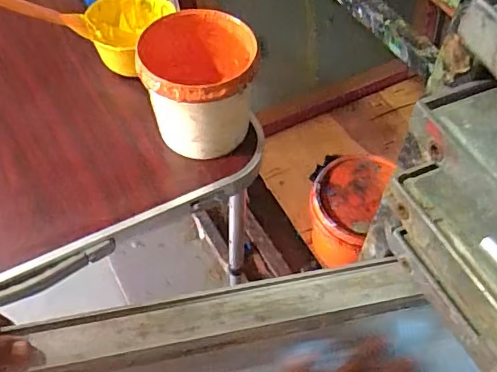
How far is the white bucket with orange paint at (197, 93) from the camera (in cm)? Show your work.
Opposite edges: (196, 9), (196, 160)
Actual size ≈ 17.3 cm
Size in pixels = 160 - 9 = 151 px
Focal length ≈ 520 px
Distance from the camera = focal length * actual size / size in pixels = 520 * 17.3 / 151 = 59.6 cm
